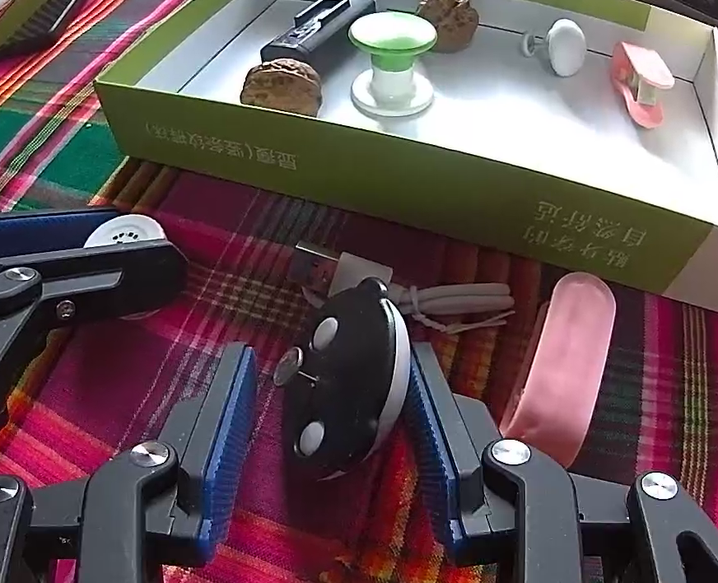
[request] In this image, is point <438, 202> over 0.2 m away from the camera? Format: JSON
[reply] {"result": false}
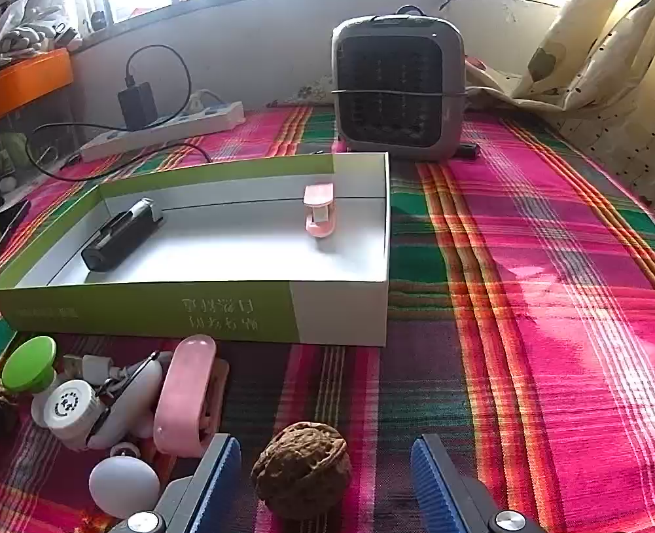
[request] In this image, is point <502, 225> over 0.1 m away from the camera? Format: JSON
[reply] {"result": true}
